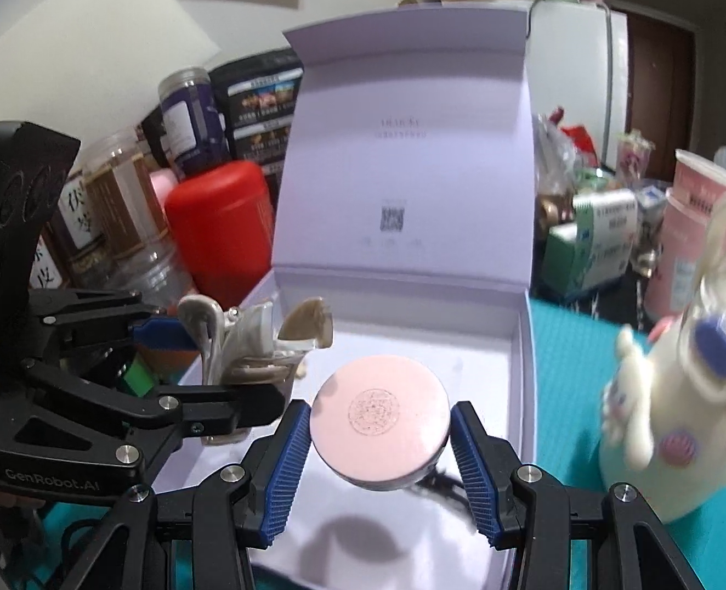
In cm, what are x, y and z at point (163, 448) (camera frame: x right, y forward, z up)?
(-6.2, 8.3, -4.5)

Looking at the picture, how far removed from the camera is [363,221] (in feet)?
0.89

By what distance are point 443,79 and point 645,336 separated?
0.30 m

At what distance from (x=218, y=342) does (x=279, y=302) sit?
180mm

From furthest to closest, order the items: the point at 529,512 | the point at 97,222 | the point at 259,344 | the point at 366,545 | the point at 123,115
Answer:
1. the point at 123,115
2. the point at 97,222
3. the point at 366,545
4. the point at 259,344
5. the point at 529,512

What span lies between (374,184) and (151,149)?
0.946 feet

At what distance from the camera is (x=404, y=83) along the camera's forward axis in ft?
0.86

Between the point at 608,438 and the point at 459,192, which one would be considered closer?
the point at 608,438

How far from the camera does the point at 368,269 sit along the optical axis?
0.27m

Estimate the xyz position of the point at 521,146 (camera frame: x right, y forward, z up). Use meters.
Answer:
(0.123, 0.228, 0.120)

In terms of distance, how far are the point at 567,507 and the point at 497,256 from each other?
0.21m

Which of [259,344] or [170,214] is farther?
[170,214]

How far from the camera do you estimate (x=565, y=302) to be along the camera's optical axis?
29.9cm

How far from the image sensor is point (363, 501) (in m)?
0.18

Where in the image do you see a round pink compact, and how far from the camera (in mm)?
(379,432), 103 mm

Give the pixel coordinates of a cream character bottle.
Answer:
[718, 382]

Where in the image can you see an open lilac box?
[522, 338]

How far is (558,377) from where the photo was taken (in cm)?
22.6

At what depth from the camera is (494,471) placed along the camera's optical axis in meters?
0.07

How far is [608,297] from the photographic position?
30.1 centimetres
